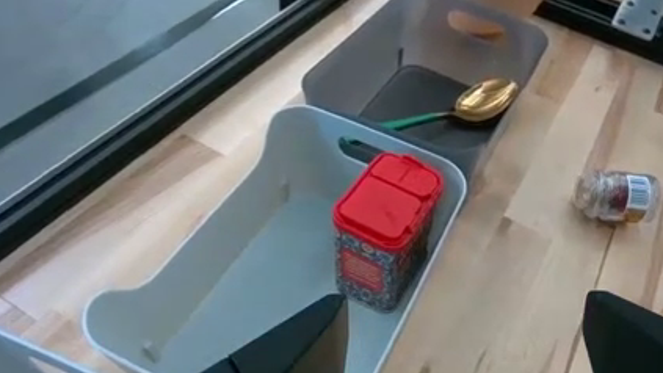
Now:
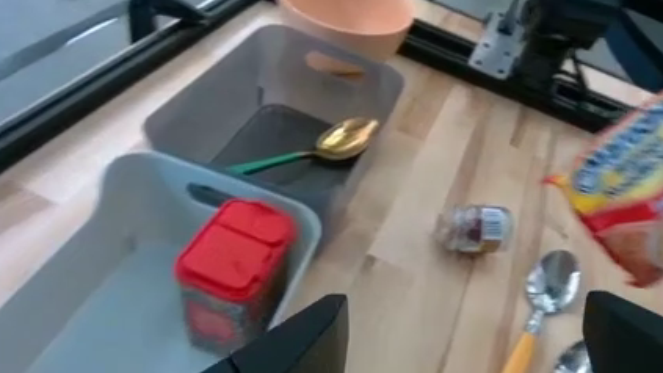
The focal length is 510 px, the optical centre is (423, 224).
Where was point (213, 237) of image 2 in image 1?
[368, 187]
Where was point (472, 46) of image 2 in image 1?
[615, 4]
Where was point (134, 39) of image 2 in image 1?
[283, 5]
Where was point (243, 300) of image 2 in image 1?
[395, 249]
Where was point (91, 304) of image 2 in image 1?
[253, 247]
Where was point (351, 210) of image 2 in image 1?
[488, 172]
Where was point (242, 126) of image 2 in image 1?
[382, 86]
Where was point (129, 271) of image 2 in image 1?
[284, 219]
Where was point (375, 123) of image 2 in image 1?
[514, 84]
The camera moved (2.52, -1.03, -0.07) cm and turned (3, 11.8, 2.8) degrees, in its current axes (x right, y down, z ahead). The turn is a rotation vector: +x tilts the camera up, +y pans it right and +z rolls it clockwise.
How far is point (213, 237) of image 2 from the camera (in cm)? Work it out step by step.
Match in image 1: (368, 187)
Lens distortion: small
Without the rotation = (368, 187) rotated by (-3, -11.8, -2.8) degrees = (257, 218)
Disparity in x = 257 - 213 = 44 px
Pixels from centre = 257 - 423 = -166 px
Depth = (focal length * move right - pixels from centre * move ahead) / disparity = (510 * 2.52 - (-166) * (-0.07)) / 44 = (1285.2 - 11.62) / 44 = 1273.58 / 44 = 28.9 cm
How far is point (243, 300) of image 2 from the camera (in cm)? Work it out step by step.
Match in image 1: (395, 249)
Lens distortion: small
Without the rotation = (395, 249) rotated by (-3, -11.8, -2.8) degrees = (289, 281)
Disparity in x = 289 - 243 = 46 px
Pixels from centre = 289 - 423 = -134 px
Depth = (focal length * move right - pixels from centre * move ahead) / disparity = (510 * 2.52 - (-134) * (-0.07)) / 46 = (1285.2 - 9.38) / 46 = 1275.82 / 46 = 27.7 cm
